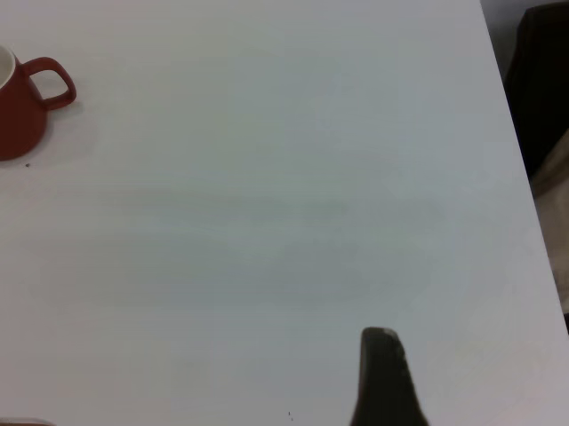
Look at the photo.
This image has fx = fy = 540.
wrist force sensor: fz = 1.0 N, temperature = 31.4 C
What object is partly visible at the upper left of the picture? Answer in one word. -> Mug
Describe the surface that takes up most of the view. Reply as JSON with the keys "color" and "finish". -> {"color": "pale grey-white", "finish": "smooth"}
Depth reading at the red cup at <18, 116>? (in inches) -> 19.8 inches.
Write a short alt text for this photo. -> A mostly bare pale tabletop seen from above, with part of a dark red mug in one corner and a dark gripper finger reaching in from the bottom edge.
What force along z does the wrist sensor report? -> The wrist sensor reports a force of 1.0 N along z.
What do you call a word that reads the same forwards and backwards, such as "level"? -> A word that reads the same in both directions is called a palindrome.
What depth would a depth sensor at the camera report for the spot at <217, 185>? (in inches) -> Its depth is about 21.4 inches.
